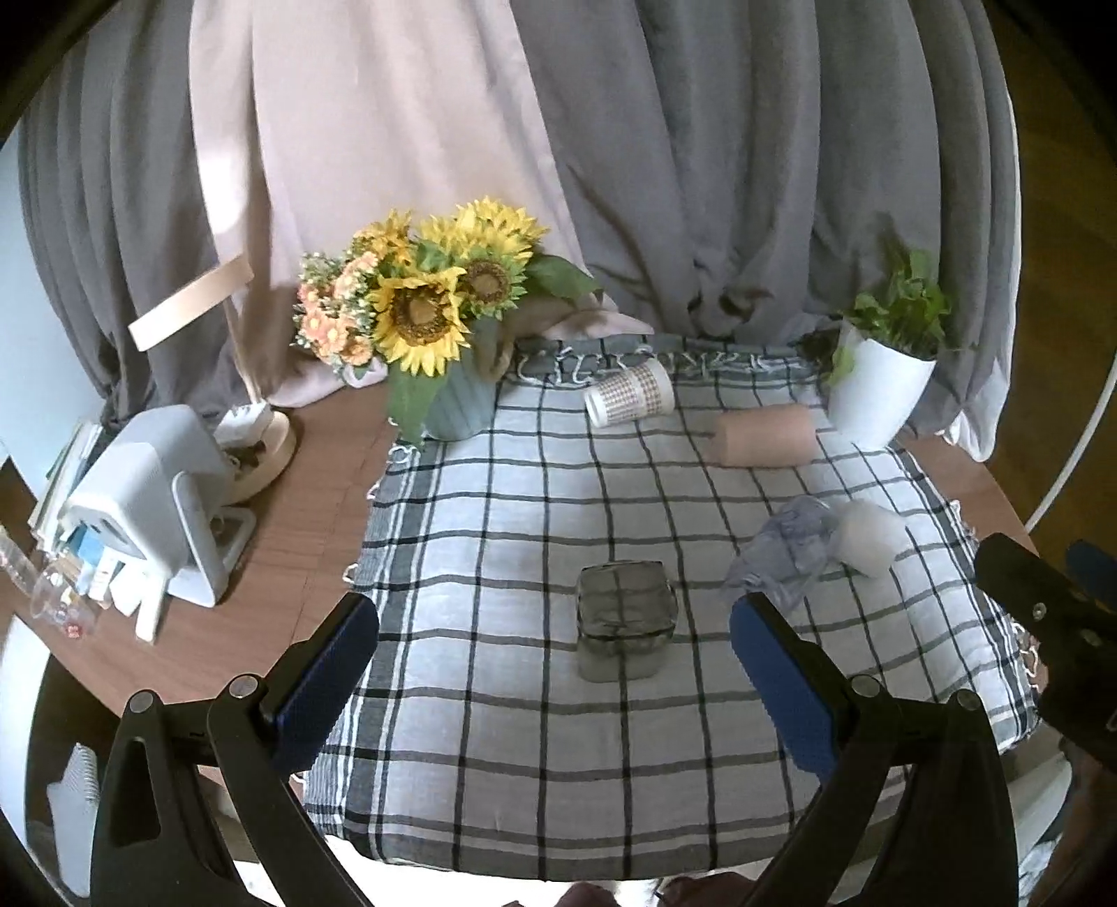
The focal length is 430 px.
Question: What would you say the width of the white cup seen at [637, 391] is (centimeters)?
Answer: My estimate is 5.9 cm.

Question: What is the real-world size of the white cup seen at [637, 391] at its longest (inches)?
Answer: Roughly 4.1 in at its longest.

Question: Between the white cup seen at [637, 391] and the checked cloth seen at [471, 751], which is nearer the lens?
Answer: That would be the checked cloth.

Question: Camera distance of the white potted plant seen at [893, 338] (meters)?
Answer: 0.395 m.

